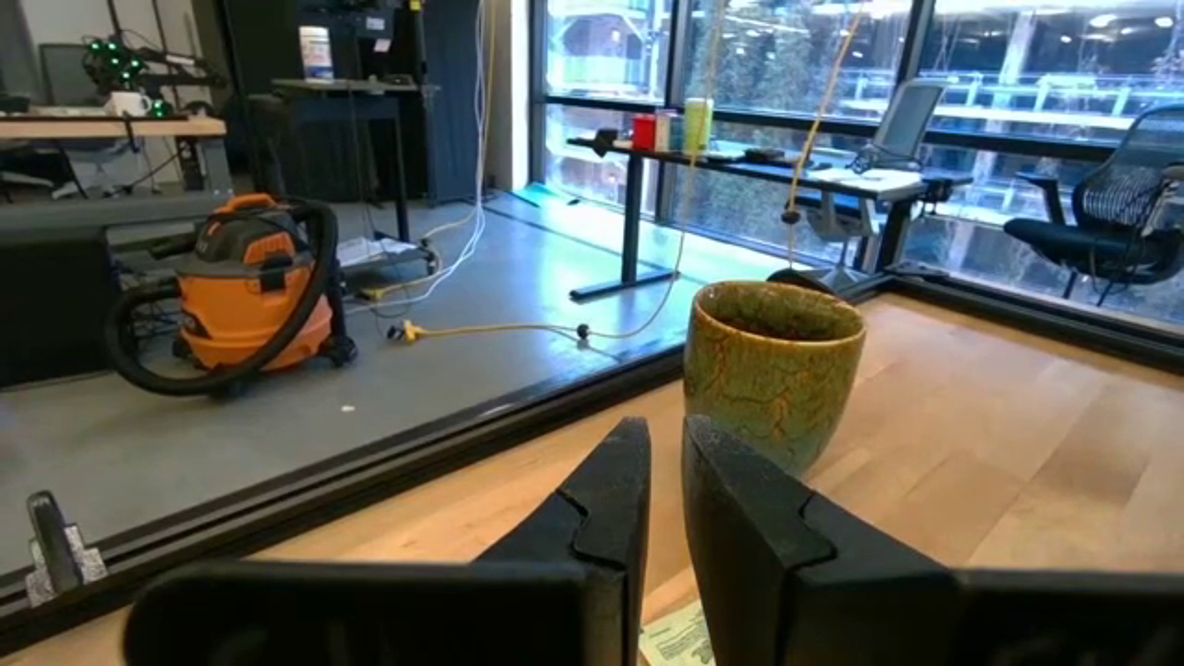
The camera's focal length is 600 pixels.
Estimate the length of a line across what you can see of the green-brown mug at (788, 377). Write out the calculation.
True size: about 9.4 cm
Edges: (686, 350), (848, 394)
Size in the image = sqrt((848 - 686)^2 + (394 - 350)^2) = 168 px
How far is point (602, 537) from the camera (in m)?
0.063
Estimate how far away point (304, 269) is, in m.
2.229
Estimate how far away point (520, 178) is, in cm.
540.1
